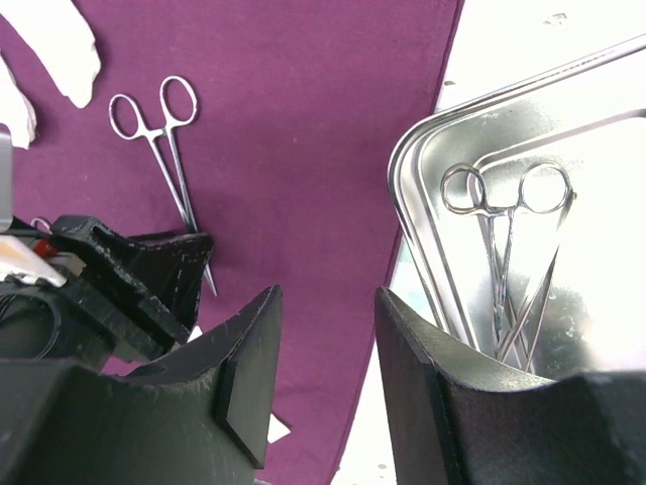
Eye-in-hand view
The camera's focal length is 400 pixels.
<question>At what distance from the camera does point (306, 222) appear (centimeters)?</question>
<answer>26.2 centimeters.</answer>
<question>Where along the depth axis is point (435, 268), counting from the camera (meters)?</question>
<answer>0.246 meters.</answer>
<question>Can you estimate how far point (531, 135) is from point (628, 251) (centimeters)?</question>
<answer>8.0 centimeters.</answer>
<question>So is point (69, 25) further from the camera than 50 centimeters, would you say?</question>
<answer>No.</answer>
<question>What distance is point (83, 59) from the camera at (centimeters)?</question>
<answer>26.3 centimeters.</answer>
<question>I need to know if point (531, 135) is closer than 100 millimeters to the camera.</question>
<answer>No.</answer>
